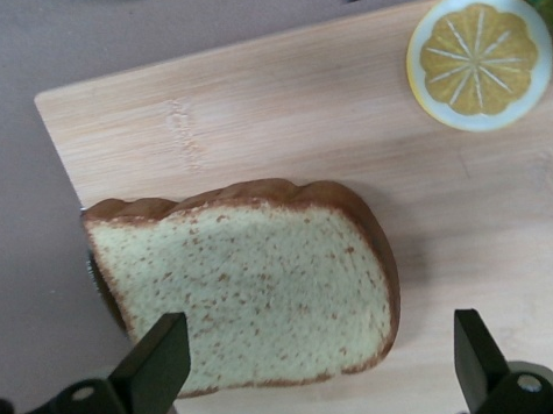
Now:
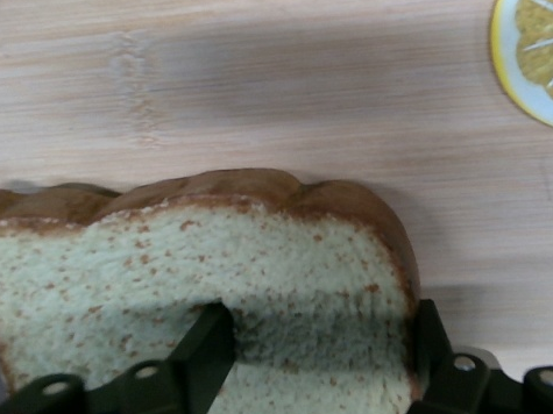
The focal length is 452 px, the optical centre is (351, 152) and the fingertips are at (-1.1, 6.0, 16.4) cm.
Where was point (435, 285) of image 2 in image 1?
[402, 245]
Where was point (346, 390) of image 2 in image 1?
[344, 321]
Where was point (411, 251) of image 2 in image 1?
[376, 223]
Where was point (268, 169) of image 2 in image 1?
[273, 178]
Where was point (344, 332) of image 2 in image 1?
[337, 281]
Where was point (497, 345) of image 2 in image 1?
[454, 285]
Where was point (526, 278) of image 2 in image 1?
[466, 234]
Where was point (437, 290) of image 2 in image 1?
[404, 248]
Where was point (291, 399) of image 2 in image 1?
[307, 331]
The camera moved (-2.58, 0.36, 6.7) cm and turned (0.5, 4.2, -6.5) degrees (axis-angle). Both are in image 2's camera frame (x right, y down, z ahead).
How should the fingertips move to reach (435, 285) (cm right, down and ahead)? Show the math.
In image 1: (402, 245)
Lens distortion: small
With the camera's turn undone = (402, 245) rotated by (-0.5, -4.2, 6.5) degrees = (358, 252)
Parallax in x = 358 - 435 = -77 px
Pixels from centre = 358 - 351 = 7 px
Depth = (focal length * move right - pixels from centre * move ahead) / parallax = (452 * (-2.58) - 7 * 6.7) / (-77) = (-1166.16 - 46.9) / (-77) = -1213.06 / (-77) = 15.8 cm
Right of the camera = (x - centre x) * depth / focal length = (435 - 351) * 15.8 / 452 = 2.9 cm
Down from the camera = (y - centre y) * depth / focal length = (285 - 152) * 15.8 / 452 = 4.6 cm
From the fingertips = (right, down, depth) - fingertips = (2.9, 4.6, 15.8) - (-1.1, 6.0, 16.4) = (4.0, -1.4, -0.6) cm
Between the fingers? maybe
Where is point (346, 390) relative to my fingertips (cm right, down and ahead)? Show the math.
In image 1: (344, 321)
Lens distortion: small
With the camera's turn undone = (344, 321) rotated by (-0.5, -4.2, 6.5) degrees = (291, 323)
Parallax in y = 323 - 390 = -67 px
Pixels from centre = 323 - 152 = 171 px
Depth = (focal length * move down - pixels from centre * move ahead) / parallax = (452 * 0.36 - 171 * 6.7) / (-67) = (162.72 - 1145.7) / (-67) = -982.98 / (-67) = 14.7 cm
Right of the camera = (x - centre x) * depth / focal length = (346 - 351) * 14.7 / 452 = -0.2 cm
Down from the camera = (y - centre y) * depth / focal length = (390 - 152) * 14.7 / 452 = 7.7 cm
From the fingertips = (right, down, depth) - fingertips = (-0.2, 7.7, 14.7) - (-1.1, 6.0, 16.4) = (0.9, 1.7, -1.7) cm
Between the fingers? maybe
